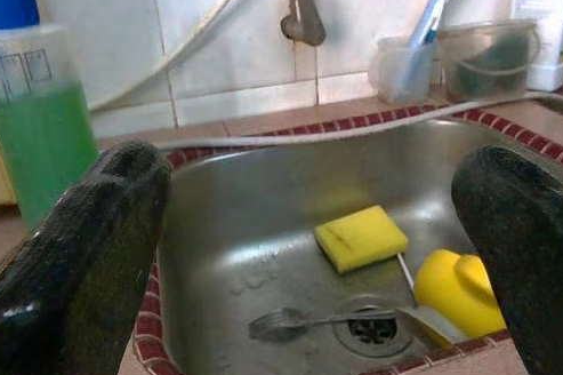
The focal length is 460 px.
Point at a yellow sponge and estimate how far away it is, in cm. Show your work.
Position in the image: (362, 238)
Edges: (325, 251), (396, 226)
Apparent span = sqrt((396 - 325)**2 + (251 - 226)**2) = 75 px
Real span ~ 9.5 cm
Depth = focal length * real span / apparent span = 460 * 9.5 / 75 = 58.3 cm
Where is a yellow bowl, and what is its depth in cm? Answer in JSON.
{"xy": [451, 282], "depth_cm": 37.6}
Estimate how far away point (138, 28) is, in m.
0.527
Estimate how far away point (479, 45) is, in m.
0.545
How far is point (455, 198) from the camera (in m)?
0.105
